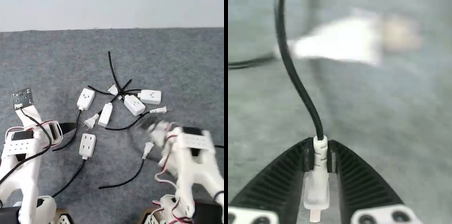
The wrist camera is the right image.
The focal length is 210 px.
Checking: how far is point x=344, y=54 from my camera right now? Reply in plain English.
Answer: I'd estimate 10.4 cm.
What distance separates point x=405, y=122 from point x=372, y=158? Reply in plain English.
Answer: Just about 3.1 cm.
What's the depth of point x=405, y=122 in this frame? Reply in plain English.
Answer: Maybe 12.3 cm.
